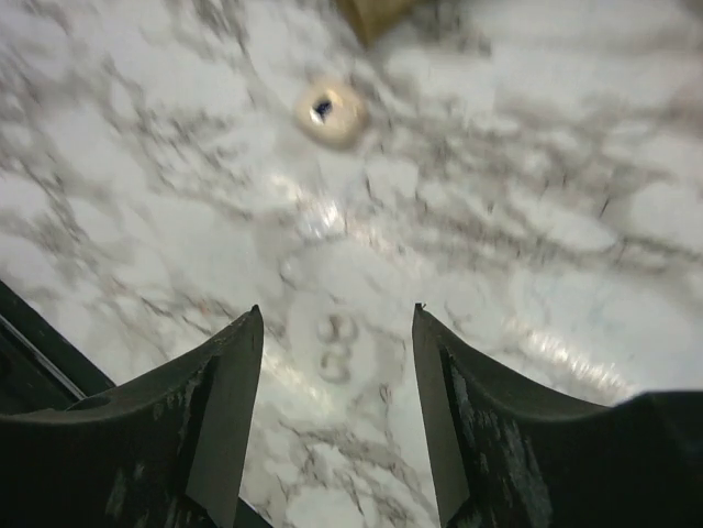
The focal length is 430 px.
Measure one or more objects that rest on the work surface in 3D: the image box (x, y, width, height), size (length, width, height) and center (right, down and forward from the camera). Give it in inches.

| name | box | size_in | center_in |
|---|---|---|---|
| beige round object | [294, 79, 74, 69] | [2.0, 1.7, 0.9] | [-0.5, -4.4, 13.1] |

